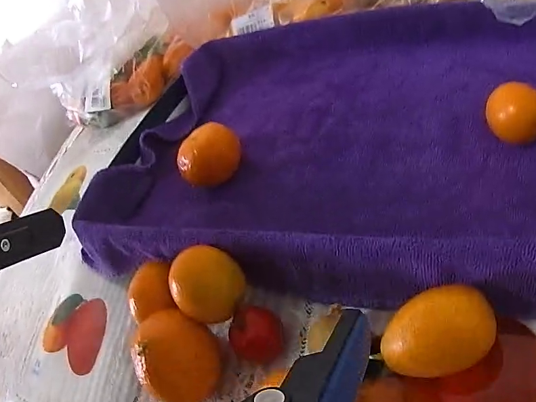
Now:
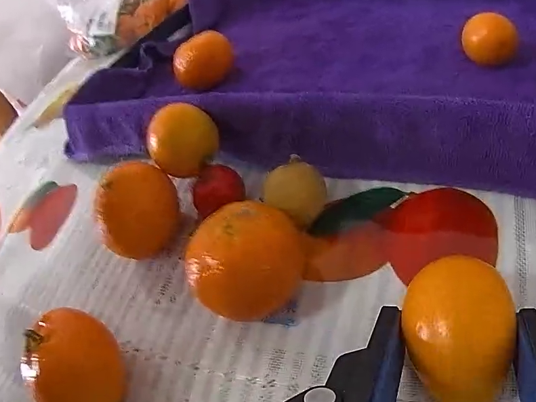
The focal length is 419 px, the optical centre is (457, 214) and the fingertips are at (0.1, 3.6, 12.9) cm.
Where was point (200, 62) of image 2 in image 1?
[206, 162]
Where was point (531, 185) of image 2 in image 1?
out of view
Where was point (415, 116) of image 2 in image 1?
[454, 257]
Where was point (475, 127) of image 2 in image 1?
[517, 268]
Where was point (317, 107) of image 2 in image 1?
[345, 253]
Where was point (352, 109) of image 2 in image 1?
[385, 255]
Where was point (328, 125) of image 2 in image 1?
[359, 266]
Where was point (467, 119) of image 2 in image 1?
[509, 263]
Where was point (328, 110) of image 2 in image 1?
[358, 256]
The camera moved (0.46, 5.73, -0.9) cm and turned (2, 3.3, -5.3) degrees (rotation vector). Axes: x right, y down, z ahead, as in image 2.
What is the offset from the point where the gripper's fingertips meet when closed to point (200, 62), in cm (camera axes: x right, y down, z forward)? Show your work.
In image 1: (206, 162)
Lens distortion: too large to triangulate
Estimated depth ≈ 21.1 cm
Right of the camera ≈ -15.9 cm
Down from the camera ≈ -9.4 cm
Offset = (right, down, depth) − fingertips = (-15.9, -9.4, 21.1) − (0.1, 3.6, 12.9) = (-16.0, -13.0, 8.2) cm
If I closed now, would that point be between the fingertips? no
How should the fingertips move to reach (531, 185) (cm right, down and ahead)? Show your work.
In image 1: out of view, so can't triangulate
Estimated depth ≈ 16.2 cm
Right of the camera = (x − centre x) × depth / focal length = (531 − 457) × 16.2 / 419 = 2.9 cm
Down from the camera = (y − centre y) × depth / focal length = (185 − 214) × 16.2 / 419 = -1.1 cm
Offset = (right, down, depth) − fingertips = (2.9, -1.1, 16.2) − (0.1, 3.6, 12.9) = (2.8, -4.7, 3.3) cm
If I closed now, would that point be between the fingertips? no
